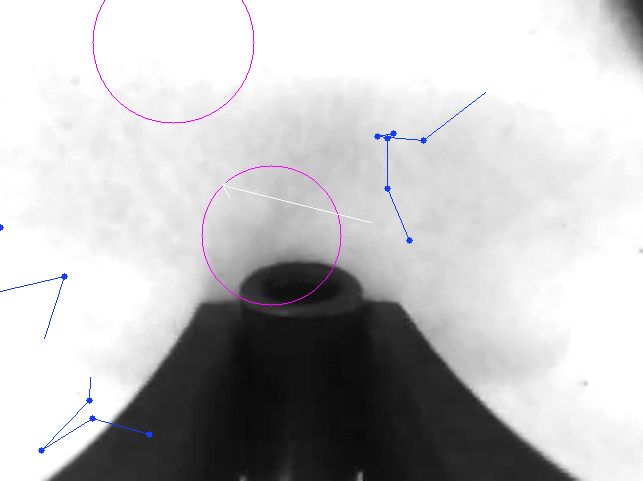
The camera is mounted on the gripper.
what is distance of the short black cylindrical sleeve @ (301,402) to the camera 4.2 in
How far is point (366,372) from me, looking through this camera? 4.2 in
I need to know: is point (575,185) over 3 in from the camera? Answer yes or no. yes
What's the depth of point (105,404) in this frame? 4.9 in
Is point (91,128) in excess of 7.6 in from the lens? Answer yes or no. no
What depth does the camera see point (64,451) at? 5.0 in
